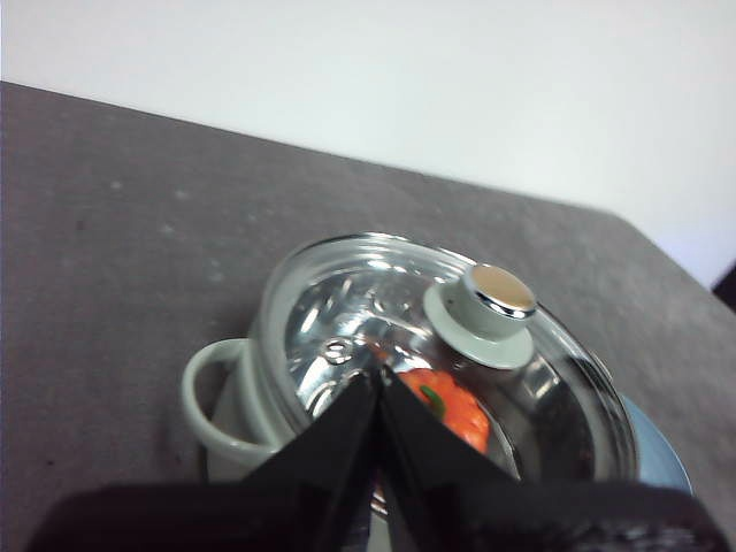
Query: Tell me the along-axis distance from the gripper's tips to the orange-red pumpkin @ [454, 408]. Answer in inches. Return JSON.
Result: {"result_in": 6.5}
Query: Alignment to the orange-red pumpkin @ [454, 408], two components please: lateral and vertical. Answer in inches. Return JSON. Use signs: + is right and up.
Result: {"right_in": 2.0, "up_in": -4.8}
